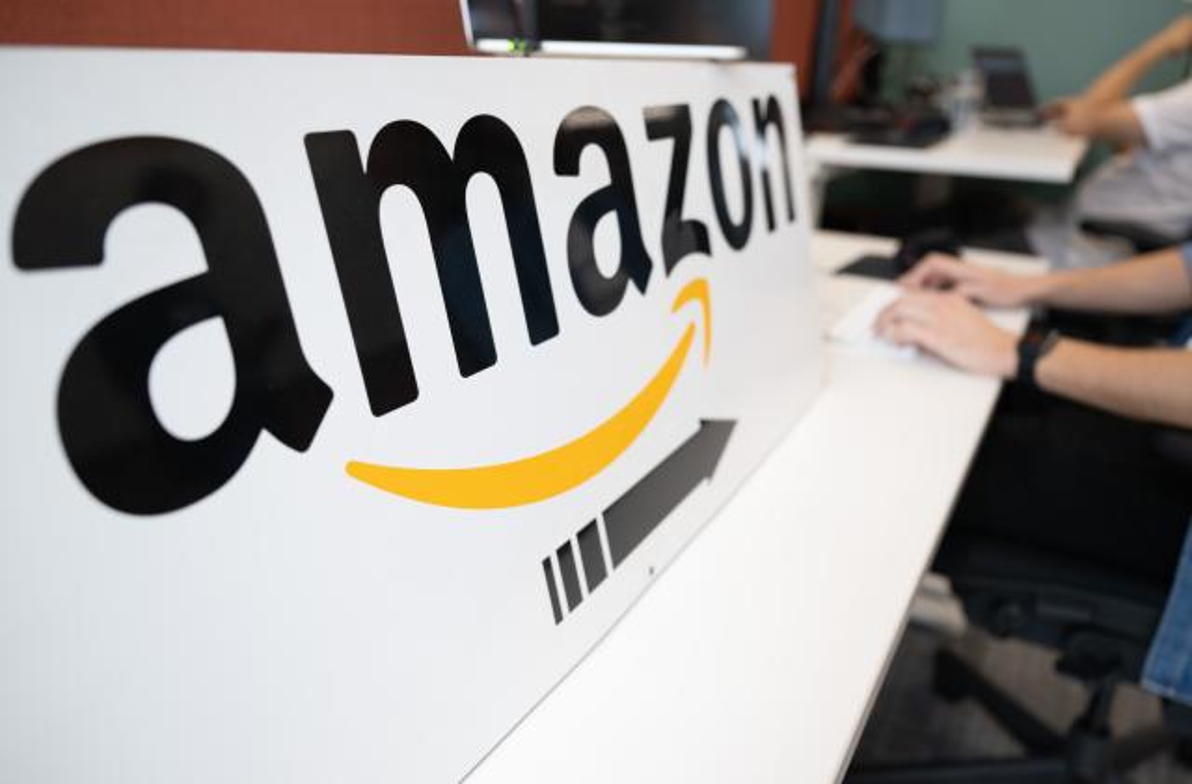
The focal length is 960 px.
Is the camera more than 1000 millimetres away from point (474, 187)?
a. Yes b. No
b

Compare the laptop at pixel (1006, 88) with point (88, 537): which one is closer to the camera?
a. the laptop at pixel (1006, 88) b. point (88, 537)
b

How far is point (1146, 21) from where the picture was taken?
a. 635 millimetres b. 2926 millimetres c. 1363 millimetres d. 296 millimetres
b

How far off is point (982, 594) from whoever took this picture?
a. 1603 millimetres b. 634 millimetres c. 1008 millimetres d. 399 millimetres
c

